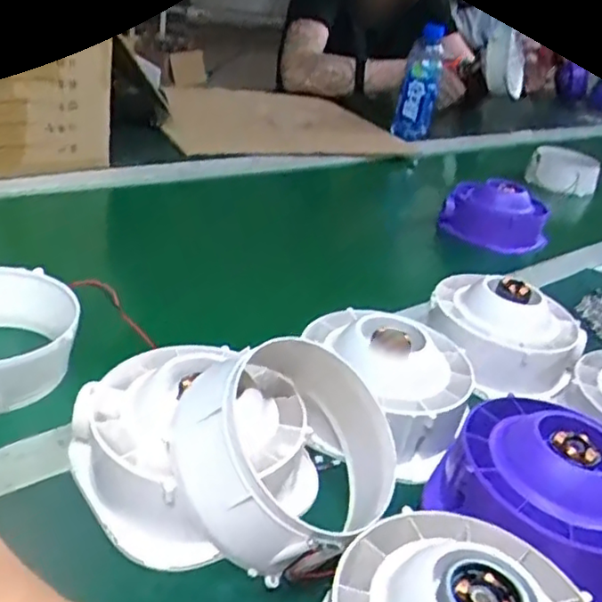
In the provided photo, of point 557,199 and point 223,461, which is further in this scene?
point 557,199

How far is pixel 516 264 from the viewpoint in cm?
85.6

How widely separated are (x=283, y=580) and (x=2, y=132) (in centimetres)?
63.1

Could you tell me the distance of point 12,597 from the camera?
0.850ft

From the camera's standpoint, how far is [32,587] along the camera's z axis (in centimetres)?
27.2

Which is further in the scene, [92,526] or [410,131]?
[410,131]

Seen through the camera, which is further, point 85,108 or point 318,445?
point 85,108

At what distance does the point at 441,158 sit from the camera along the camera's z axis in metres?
1.813

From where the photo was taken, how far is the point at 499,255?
85.0 centimetres

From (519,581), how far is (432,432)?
5.62 inches

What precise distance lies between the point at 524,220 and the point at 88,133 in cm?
55.5

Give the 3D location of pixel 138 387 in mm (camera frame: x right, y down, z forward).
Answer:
(-98, 53, 391)

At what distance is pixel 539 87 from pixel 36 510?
1957 mm

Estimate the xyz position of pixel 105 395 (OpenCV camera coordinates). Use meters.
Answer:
(-0.120, 0.058, 0.397)

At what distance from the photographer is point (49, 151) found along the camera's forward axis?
77.2 centimetres

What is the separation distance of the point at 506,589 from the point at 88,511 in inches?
9.12

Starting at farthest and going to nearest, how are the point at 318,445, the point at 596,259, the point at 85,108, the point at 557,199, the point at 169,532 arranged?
the point at 557,199 → the point at 596,259 → the point at 85,108 → the point at 318,445 → the point at 169,532

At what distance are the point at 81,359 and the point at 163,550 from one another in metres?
0.206

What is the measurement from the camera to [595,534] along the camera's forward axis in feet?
1.171

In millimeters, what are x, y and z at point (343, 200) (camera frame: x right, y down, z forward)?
(92, -218, 1408)

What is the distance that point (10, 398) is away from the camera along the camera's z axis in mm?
432

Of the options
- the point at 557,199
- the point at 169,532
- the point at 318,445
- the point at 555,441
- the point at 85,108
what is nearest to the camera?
the point at 169,532

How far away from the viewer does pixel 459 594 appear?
0.941ft
